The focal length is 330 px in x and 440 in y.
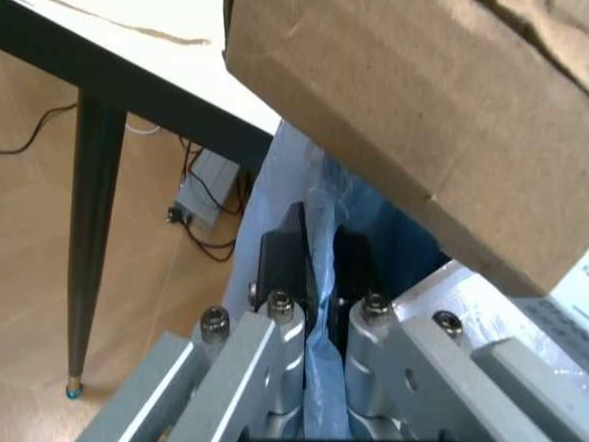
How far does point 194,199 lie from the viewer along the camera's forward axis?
103.1 cm

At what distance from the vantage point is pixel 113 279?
0.87m

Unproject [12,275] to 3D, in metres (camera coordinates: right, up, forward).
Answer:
(-0.698, -0.101, 0.775)

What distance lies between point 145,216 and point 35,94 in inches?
18.66

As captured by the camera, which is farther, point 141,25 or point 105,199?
point 105,199

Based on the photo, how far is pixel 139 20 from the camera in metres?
0.20

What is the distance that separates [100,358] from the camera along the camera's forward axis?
0.78m

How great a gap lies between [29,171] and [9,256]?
207 millimetres

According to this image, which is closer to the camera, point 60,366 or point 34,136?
point 60,366

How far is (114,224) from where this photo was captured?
0.93 metres

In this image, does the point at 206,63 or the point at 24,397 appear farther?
the point at 24,397

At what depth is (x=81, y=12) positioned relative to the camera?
19.8 cm

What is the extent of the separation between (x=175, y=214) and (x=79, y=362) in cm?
44.8

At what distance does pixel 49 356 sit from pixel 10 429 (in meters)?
0.12

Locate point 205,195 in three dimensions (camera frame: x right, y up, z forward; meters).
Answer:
(-0.289, 0.062, 1.052)

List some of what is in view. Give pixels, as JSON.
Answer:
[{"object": "blue bag", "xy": [317, 383]}]

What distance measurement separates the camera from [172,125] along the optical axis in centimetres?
25.4

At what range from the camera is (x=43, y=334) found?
0.75 meters
